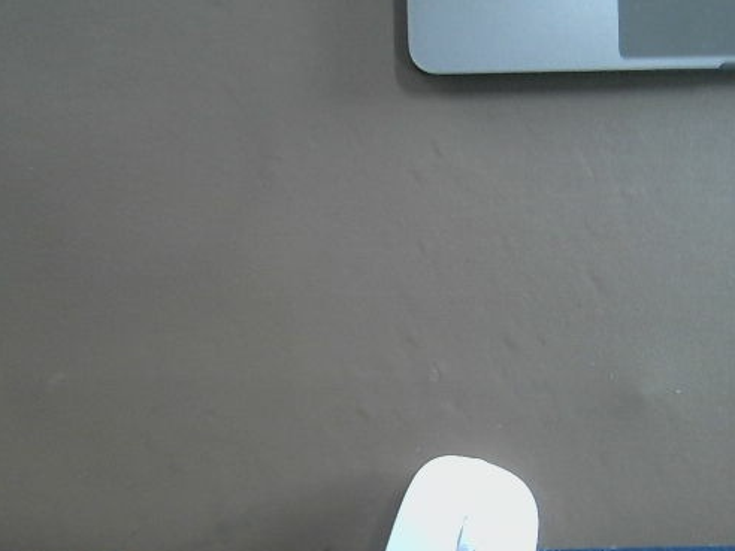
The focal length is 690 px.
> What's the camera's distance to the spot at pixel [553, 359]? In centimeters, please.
28.3 centimeters
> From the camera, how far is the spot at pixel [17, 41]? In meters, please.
0.273 meters
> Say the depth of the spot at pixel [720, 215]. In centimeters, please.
28.7 centimeters
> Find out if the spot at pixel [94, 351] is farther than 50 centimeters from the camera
No
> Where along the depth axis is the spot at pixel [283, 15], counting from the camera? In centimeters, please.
27.9 centimeters
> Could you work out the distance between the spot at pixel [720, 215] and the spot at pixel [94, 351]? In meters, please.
0.258 meters
